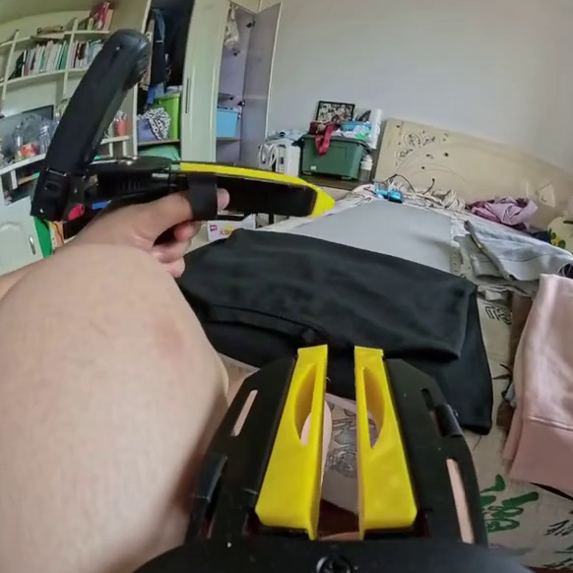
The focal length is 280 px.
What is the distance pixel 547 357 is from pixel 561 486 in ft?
0.640

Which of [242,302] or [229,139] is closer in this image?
[242,302]

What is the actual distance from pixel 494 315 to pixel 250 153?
3.400 metres

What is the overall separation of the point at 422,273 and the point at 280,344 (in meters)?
0.365

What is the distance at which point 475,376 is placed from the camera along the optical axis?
0.317 m

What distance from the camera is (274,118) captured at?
9.717ft

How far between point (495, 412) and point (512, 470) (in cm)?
8.7

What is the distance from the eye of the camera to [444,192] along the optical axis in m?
2.119

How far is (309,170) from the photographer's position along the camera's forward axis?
271.0 cm

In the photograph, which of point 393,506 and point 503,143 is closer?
point 393,506

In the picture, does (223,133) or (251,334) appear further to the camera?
(223,133)

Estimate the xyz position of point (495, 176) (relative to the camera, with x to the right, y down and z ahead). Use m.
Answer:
(1.879, -1.175, 2.100)

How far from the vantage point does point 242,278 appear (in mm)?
496

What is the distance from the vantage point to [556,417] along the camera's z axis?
0.205 metres

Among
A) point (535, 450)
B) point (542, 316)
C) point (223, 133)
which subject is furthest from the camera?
point (223, 133)

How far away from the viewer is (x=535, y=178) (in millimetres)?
1905

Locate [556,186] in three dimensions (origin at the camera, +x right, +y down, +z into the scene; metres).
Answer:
(2.448, -1.171, 1.796)

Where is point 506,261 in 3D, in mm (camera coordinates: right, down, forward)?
(545, -96, 567)

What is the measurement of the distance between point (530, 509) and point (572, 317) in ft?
1.113

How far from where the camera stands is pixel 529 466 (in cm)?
20.4

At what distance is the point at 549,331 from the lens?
0.332m

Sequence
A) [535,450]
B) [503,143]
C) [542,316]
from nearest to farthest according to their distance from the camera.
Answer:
1. [535,450]
2. [542,316]
3. [503,143]

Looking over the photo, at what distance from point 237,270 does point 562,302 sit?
63.3cm
